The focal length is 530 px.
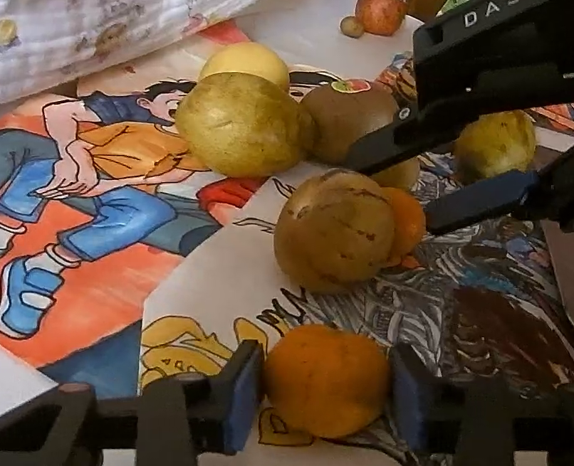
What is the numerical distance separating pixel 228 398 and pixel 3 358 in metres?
0.09

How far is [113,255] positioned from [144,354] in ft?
0.18

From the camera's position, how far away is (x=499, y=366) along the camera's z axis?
0.18 m

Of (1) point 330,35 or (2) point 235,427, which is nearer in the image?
(2) point 235,427

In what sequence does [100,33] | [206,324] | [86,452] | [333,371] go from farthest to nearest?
1. [100,33]
2. [206,324]
3. [333,371]
4. [86,452]

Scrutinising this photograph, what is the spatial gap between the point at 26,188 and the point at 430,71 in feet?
0.60

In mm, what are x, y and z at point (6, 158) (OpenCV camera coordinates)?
(-145, -38, 242)

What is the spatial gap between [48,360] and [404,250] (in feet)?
0.51

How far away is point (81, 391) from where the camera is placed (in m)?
0.10

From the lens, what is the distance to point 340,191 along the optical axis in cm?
19.5

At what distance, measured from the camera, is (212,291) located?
191mm

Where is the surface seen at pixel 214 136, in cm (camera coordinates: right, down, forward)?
(-3.4, -4.5, 24.6)

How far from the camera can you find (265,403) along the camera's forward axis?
153 millimetres

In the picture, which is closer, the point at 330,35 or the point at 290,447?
the point at 290,447

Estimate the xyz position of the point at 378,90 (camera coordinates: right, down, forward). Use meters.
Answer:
(0.052, -0.082, 0.292)

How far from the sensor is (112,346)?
0.540 feet

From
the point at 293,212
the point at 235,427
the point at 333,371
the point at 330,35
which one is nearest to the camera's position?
the point at 235,427

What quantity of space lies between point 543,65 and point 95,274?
0.564ft

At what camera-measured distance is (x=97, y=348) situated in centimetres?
16.3

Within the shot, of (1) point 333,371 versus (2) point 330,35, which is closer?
(1) point 333,371

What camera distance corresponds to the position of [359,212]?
192 mm

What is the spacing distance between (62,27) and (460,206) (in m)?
0.22

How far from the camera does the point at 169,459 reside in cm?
7.2
